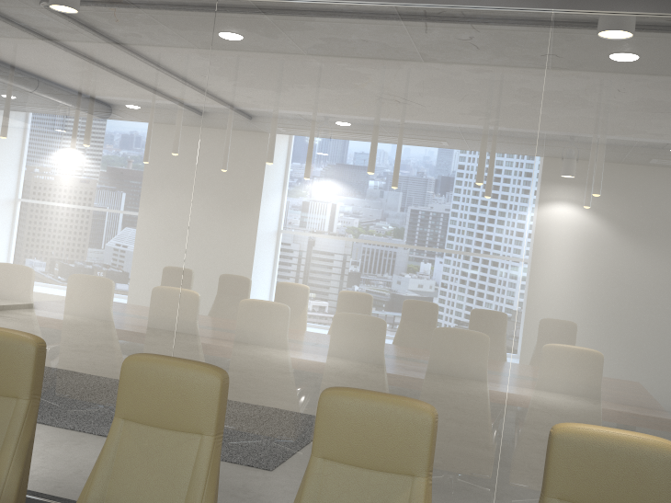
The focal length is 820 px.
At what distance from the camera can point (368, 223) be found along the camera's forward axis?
4724 millimetres

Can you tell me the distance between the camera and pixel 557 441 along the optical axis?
9.23 feet

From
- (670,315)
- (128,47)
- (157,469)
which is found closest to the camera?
(157,469)

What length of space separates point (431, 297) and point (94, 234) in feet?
7.11

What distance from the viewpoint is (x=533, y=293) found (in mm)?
4495

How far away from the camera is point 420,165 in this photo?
4660mm

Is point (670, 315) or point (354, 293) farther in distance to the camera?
point (354, 293)

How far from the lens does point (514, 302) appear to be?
4.52m

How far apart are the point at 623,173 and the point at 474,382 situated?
139cm

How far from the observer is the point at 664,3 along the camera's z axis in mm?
4346

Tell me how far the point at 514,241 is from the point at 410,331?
77cm

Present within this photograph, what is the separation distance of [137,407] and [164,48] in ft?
8.94

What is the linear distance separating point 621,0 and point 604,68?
0.37 meters

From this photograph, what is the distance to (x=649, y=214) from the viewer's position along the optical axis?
14.3 feet

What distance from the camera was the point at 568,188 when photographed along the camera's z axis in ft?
14.6

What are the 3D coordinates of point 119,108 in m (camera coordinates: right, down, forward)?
(-1.38, -0.90, 5.12)

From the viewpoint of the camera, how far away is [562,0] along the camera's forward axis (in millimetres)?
4467

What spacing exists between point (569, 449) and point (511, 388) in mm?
1726

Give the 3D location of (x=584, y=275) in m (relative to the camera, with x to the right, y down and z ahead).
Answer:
(1.34, 0.13, 4.43)

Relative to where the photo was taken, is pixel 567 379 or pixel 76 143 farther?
pixel 76 143

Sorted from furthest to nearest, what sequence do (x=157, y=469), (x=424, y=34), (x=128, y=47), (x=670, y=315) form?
1. (x=128, y=47)
2. (x=424, y=34)
3. (x=670, y=315)
4. (x=157, y=469)

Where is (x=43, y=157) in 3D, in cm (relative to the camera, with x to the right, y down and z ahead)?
(-190, -61, 524)

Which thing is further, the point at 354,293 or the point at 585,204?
the point at 354,293
